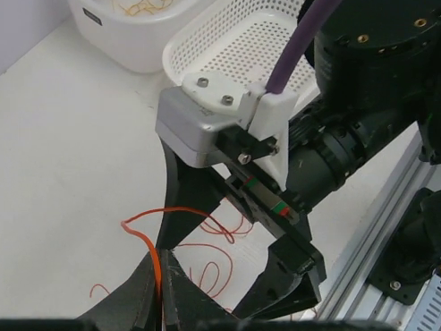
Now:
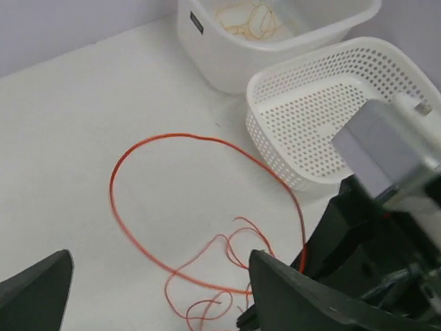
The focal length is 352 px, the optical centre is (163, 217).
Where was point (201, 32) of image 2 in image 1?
[100, 24]
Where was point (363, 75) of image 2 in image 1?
[273, 7]
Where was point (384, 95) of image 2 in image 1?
[298, 19]
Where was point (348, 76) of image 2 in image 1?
[259, 13]
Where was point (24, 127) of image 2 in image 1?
out of view
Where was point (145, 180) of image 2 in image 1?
[100, 185]
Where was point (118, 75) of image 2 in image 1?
[39, 94]
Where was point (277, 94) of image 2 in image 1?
[197, 56]
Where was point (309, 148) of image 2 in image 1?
hidden
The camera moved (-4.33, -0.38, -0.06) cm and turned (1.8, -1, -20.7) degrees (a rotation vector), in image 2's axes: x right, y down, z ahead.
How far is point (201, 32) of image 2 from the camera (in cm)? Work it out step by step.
Same point in image 1: (100, 24)
Lens distortion: small
Corrected for the turn = (100, 24) rotated by (-1.8, 1, 20.7) degrees = (176, 30)
Parallax in x = 176 - 201 = -25 px
Pixels from centre = 176 - 163 = 13 px
Depth = (focal length · move right - pixels from centre · move ahead) / parallax = (352 · (-4.33) - 13 · (-0.06)) / (-25) = (-1524.16 - (-0.78)) / (-25) = -1523.38 / (-25) = 60.9 cm
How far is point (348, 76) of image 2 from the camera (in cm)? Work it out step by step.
Same point in image 1: (259, 13)
Lens distortion: small
Corrected for the turn = (259, 13) rotated by (-1.8, 1, 20.7) degrees = (327, 73)
Parallax in x = 327 - 348 = -21 px
Pixels from centre = 327 - 163 = 164 px
Depth = (focal length · move right - pixels from centre · move ahead) / parallax = (352 · (-4.33) - 164 · (-0.06)) / (-21) = (-1524.16 - (-9.84)) / (-21) = -1514.32 / (-21) = 72.1 cm
